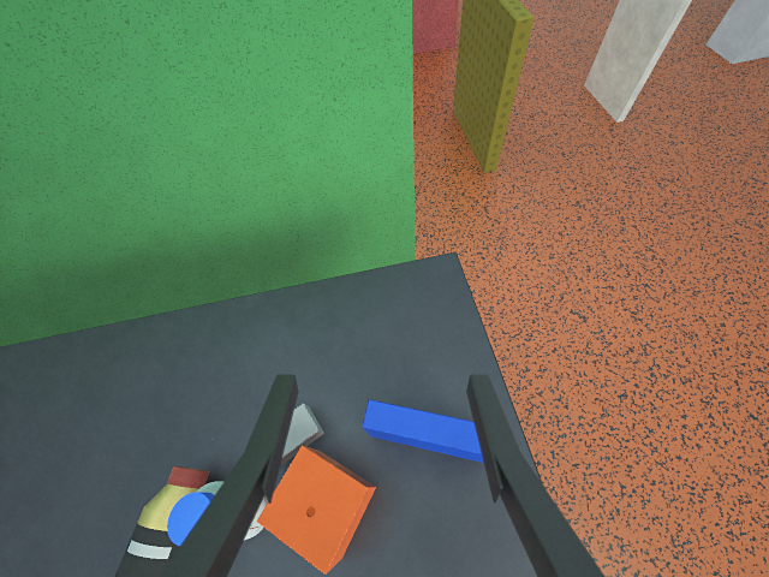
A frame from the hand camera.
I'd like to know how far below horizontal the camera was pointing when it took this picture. 60°
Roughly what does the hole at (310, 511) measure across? 0.7 centimetres
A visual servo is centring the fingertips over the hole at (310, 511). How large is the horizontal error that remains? 8.4 centimetres
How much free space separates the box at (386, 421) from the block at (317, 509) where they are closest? 3.4 centimetres
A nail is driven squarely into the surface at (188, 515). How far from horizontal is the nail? 90°
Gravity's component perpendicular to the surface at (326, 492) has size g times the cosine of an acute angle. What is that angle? 0°
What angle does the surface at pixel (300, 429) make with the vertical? 90°
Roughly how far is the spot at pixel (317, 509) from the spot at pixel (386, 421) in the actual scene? 7.9 centimetres
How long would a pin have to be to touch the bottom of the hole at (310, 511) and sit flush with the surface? 0.4 centimetres
